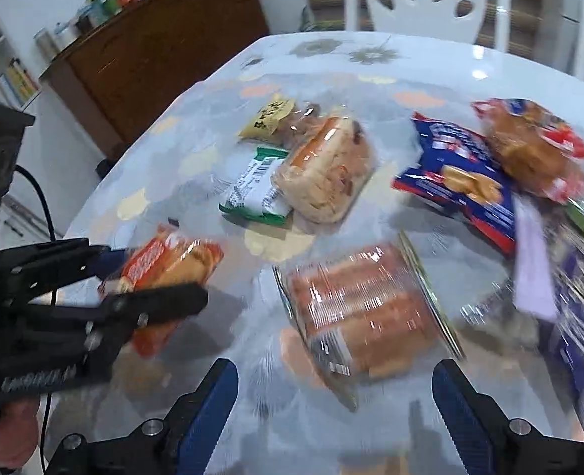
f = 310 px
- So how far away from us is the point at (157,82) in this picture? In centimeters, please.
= 112.6
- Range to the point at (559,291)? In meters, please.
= 0.110
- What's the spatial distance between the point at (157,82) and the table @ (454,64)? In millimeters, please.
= 1207
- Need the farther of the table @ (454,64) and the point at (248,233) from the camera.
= table @ (454,64)
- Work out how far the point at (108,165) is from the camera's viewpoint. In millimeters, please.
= 1320
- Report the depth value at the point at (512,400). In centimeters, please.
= 12.1
